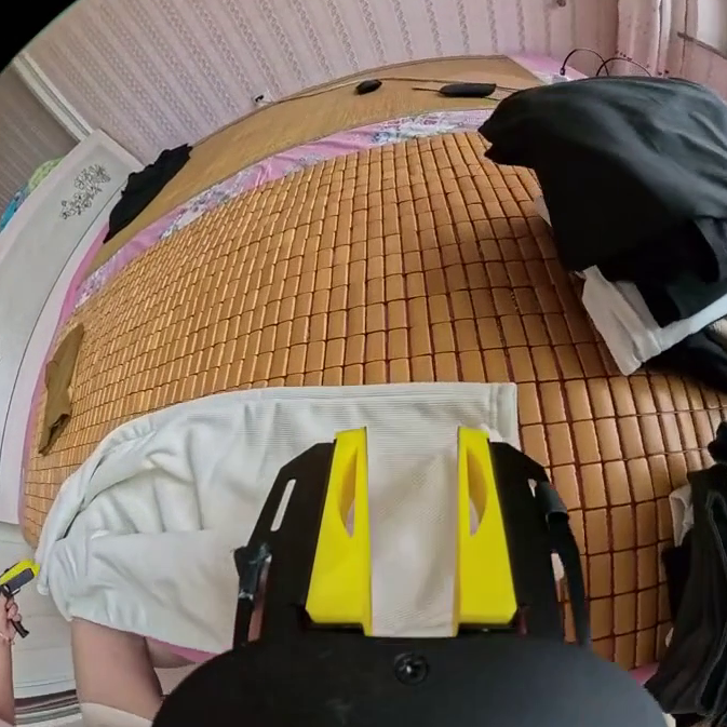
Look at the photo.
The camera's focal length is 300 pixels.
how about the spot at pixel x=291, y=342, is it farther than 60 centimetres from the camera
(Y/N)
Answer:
N
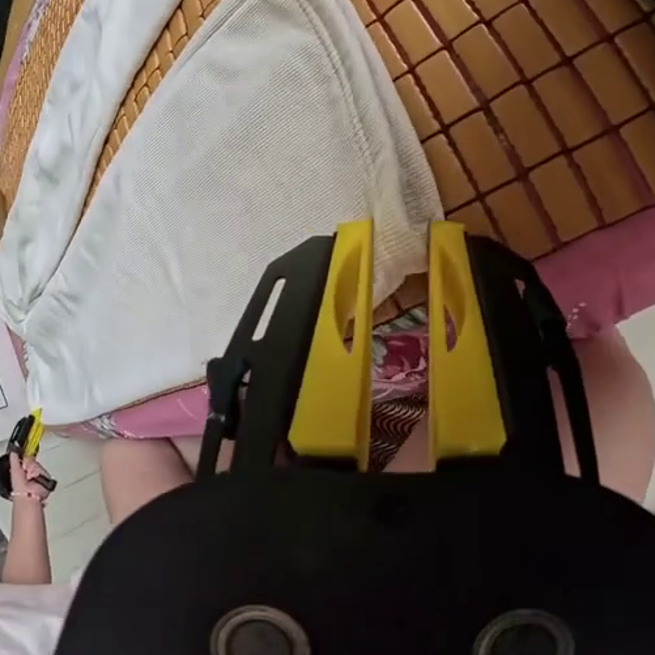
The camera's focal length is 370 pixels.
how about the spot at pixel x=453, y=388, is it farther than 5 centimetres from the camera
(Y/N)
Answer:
Y
